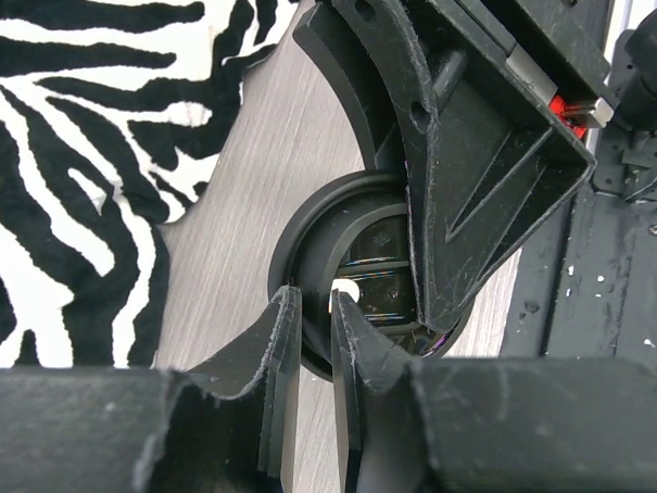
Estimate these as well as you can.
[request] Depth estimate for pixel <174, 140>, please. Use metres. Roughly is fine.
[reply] 0.49 metres
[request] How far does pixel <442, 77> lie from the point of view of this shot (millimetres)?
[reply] 122 millimetres
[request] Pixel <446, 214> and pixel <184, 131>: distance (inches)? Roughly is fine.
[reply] 17 inches
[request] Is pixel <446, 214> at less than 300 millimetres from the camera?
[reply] yep
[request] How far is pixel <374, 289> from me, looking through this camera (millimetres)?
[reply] 156 millimetres
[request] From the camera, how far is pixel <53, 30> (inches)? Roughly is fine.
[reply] 16 inches
